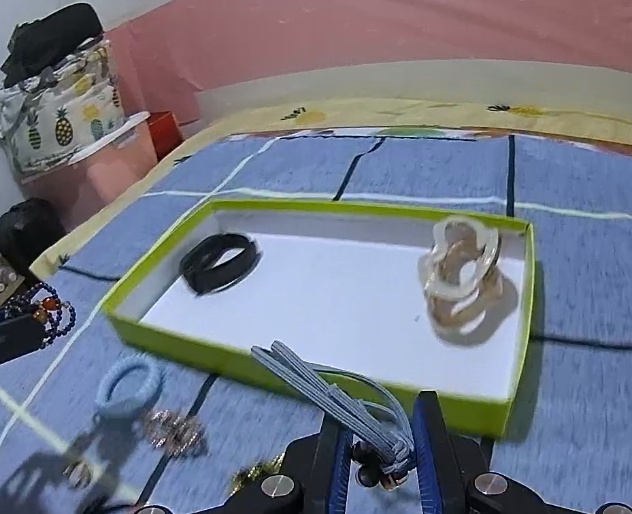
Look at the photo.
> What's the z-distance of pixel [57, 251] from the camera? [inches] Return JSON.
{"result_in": 42.6}
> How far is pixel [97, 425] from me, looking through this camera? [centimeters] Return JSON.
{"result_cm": 23.1}
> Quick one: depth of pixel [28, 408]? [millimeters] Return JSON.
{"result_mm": 256}
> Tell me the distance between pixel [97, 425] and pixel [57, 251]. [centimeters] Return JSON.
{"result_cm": 106.7}
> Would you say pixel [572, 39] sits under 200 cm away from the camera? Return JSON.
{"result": true}
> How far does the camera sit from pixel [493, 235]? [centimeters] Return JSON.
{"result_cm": 23.4}
